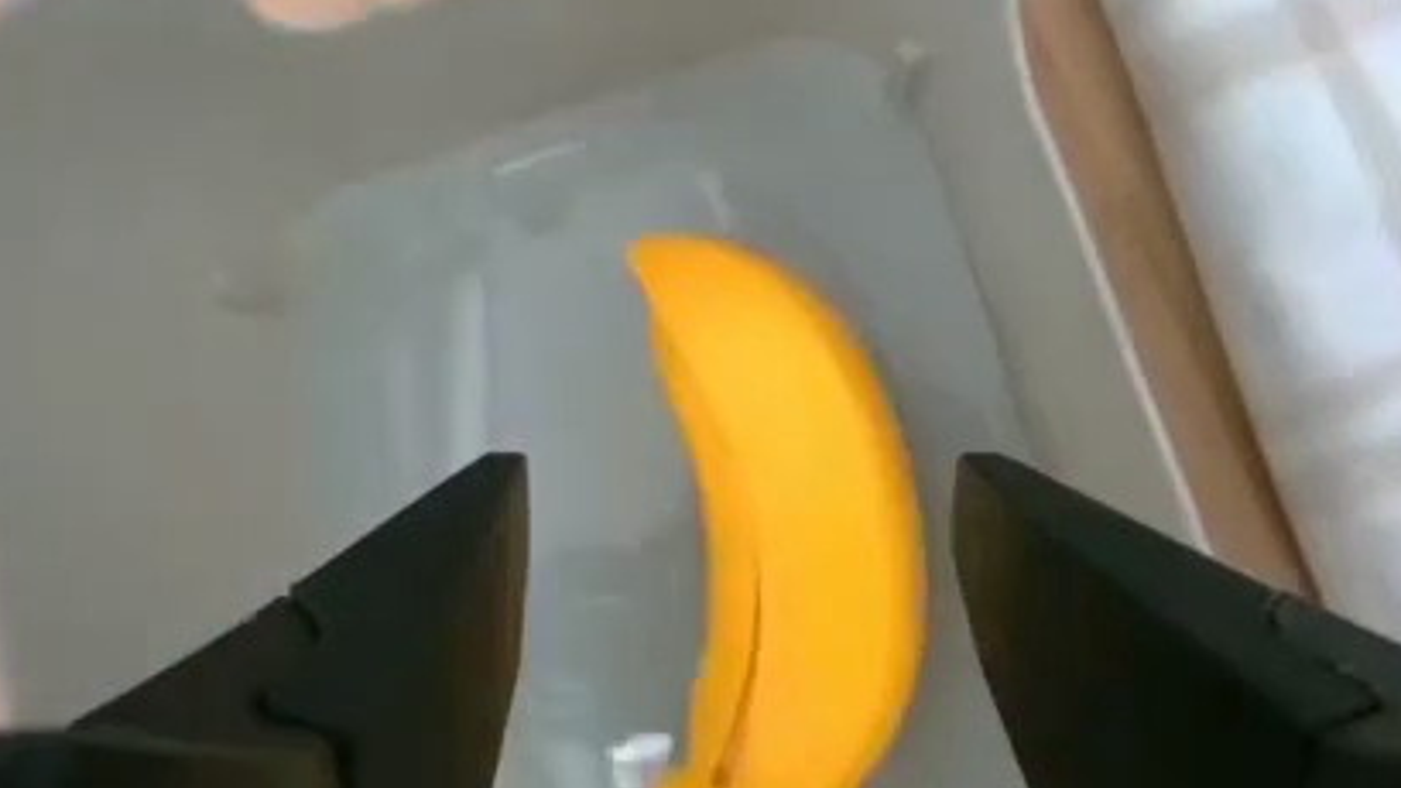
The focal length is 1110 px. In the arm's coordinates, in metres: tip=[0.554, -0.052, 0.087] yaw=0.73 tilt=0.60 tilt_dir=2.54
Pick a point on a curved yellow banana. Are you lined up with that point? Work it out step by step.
Curved yellow banana: pixel (813, 515)
Where the gripper would land, going straight down: (779, 532)
Gap right in the picture ≈ 0.005 m
Gap up in the picture ≈ 0.002 m
Picture right, in the arm's axes = (cos(yaw), sin(yaw)) = (cos(0.73), sin(0.73)) = (0.745, 0.667)
Picture up, in the arm's axes = (-sin(yaw), cos(yaw)) = (-0.667, 0.745)
Move = gap right × picture right + gap up × picture up = 0.005 × (0.745, 0.667) + 0.002 × (-0.667, 0.745) = (0.002, 0.005) m
Goal = tip + move = (0.554, -0.052) + (0.002, 0.005) = (0.556, -0.047) m
Length of the move = √(0.002² + 0.005²) = 0.005 m
Lined up (within 0.02 m)? 0.005 < 0.02, so yes
